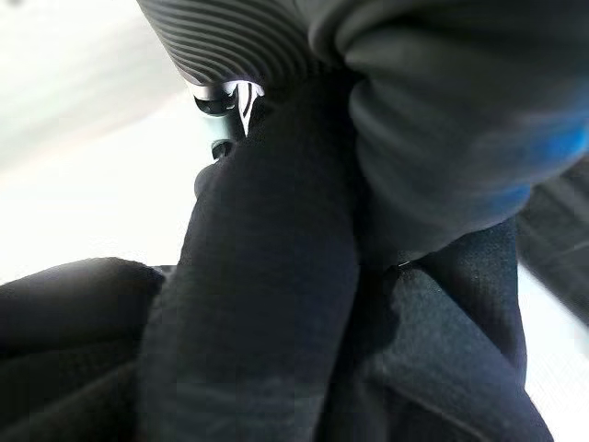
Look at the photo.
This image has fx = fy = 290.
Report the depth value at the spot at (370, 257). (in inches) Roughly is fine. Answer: 3 in
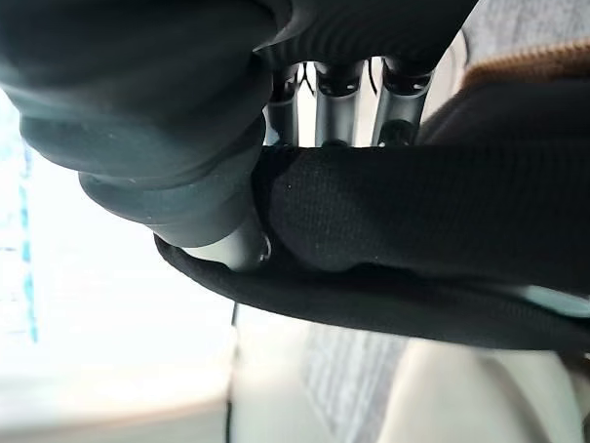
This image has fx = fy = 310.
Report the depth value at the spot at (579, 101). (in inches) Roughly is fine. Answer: 4 in
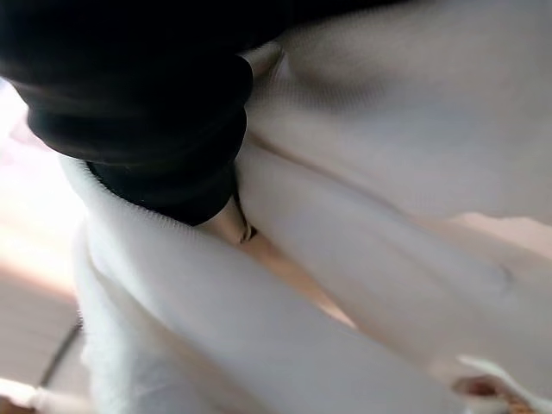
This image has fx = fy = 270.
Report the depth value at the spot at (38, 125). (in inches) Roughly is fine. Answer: 3 in
